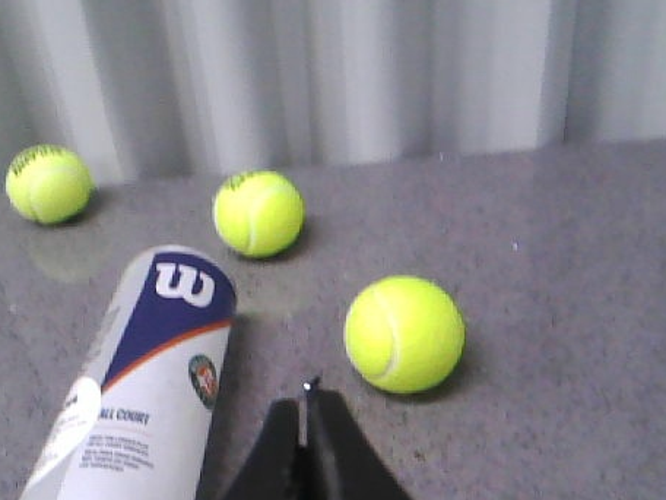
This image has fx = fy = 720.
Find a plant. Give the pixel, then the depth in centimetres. There isn't a plant in this view.
Does the loose ball seen at [405, 335] sit beyond the 20 centimetres mark from the camera? yes
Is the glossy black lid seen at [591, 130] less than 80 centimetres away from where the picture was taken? I don't see the glossy black lid anywhere in the frame.
The point at [38, 315] — depth (centimetres)? Tell me briefly. About 50.9 centimetres.
